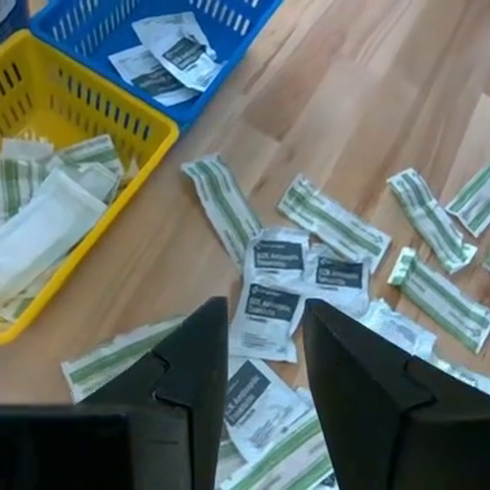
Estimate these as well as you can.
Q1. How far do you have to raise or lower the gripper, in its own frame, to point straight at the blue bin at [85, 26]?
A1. 9.6 cm up.

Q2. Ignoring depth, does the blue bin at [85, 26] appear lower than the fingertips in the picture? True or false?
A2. False.

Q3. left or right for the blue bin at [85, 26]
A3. Left.

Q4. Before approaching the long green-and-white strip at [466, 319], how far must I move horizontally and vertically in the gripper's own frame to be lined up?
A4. 16.3 cm to the right / 10.3 cm down.

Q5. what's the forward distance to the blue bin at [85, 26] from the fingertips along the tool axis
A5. 23.7 cm.

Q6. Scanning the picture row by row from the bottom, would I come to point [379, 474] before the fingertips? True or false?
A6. True.

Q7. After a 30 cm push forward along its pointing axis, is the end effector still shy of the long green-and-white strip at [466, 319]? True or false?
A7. False.

